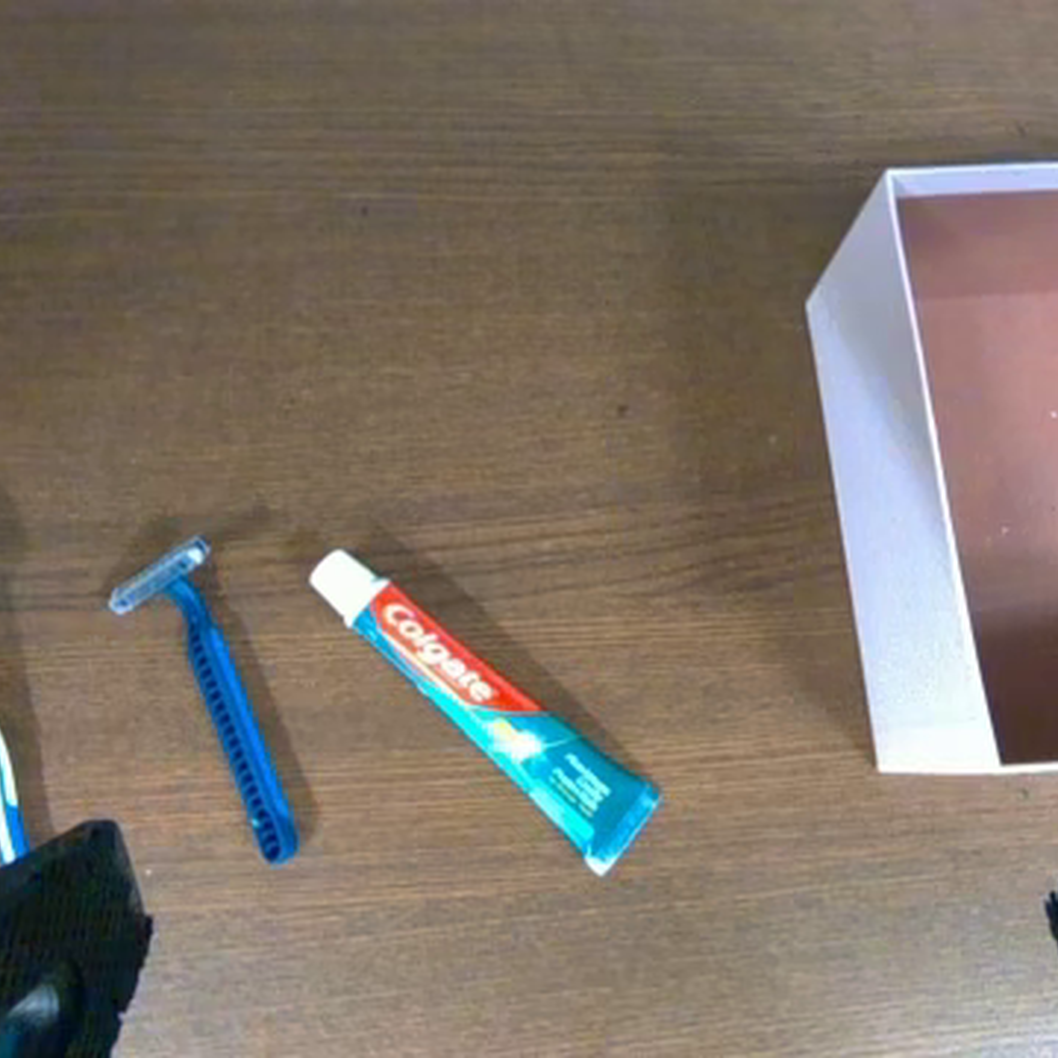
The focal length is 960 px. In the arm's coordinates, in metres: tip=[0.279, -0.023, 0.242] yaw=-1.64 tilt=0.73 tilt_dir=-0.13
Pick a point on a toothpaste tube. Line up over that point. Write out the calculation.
Toothpaste tube: pixel (595, 797)
Going straight down, the gripper lands at: (560, 816)
Gap right in the image ≈ 0.012 m
Gap up in the image ≈ 0.007 m
Image right, in the arm's axes = (cos(yaw), sin(yaw)) = (cos(-1.64), sin(-1.64)) = (-0.069, -0.998)
Image up, in the arm's axes = (-sin(yaw), cos(yaw)) = (0.998, -0.069)
Move = gap right · image right + gap up · image up = 0.012 · (-0.069, -0.998) + 0.007 · (0.998, -0.069) = (0.006, -0.012) m
Goal = tip + move = (0.279, -0.023) + (0.006, -0.012) = (0.285, -0.035) m
Length of the move = √(0.006² + (-0.012)²) = 0.013 m
Lined up to begin with (within 0.02 m)? 0.013 < 0.02, so yes
